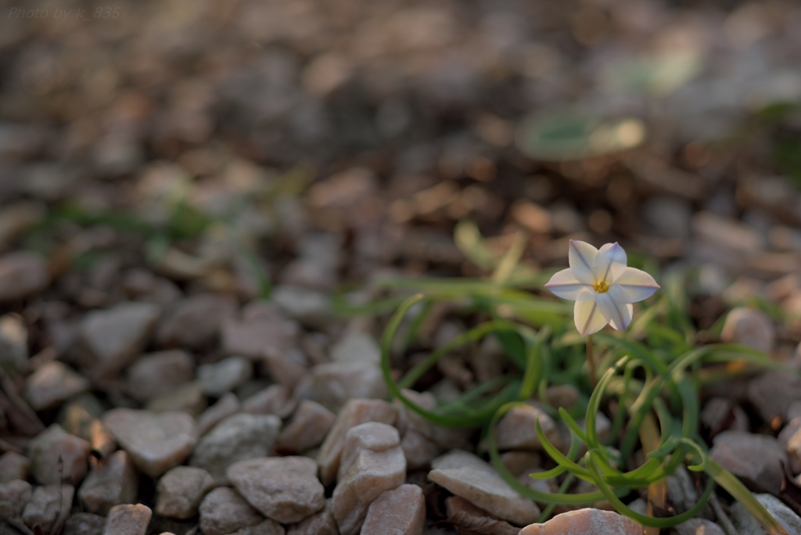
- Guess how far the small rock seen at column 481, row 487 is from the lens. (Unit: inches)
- About 11.0 in.
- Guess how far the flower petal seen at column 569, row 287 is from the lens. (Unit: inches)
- About 10.2 in.
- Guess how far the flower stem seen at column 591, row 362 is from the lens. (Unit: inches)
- About 11.3 in.
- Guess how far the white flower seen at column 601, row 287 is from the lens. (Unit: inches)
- About 10.4 in.
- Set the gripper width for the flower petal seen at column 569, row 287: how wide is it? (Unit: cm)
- About 0.9 cm.
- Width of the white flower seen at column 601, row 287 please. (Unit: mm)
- About 30 mm.
